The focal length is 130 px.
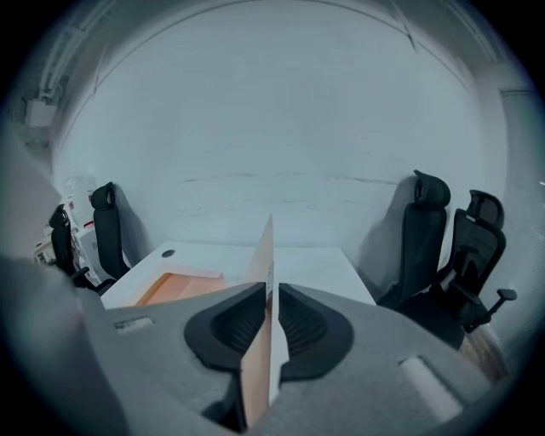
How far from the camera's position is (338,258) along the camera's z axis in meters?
0.495

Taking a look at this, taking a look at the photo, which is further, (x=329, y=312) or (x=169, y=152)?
(x=169, y=152)

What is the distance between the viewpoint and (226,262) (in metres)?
0.488

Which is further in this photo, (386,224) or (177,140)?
(386,224)

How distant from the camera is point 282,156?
0.468 meters

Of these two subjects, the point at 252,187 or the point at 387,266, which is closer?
the point at 252,187

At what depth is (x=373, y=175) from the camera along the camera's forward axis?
1.527ft

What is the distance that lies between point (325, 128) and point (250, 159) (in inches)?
12.63

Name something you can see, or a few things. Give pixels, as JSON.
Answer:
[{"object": "sheet", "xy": [265, 256]}]

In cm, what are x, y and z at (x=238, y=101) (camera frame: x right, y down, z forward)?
(-13.6, -45.6, 39.9)

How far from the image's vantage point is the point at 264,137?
0.446m

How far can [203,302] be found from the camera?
63mm

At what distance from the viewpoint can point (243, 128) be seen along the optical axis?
436 mm

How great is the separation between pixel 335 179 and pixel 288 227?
289mm

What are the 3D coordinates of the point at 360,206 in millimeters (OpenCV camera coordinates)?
(395, -46, 514)

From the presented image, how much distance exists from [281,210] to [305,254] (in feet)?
0.705

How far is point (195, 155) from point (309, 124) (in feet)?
1.591

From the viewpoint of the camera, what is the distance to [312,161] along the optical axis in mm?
468
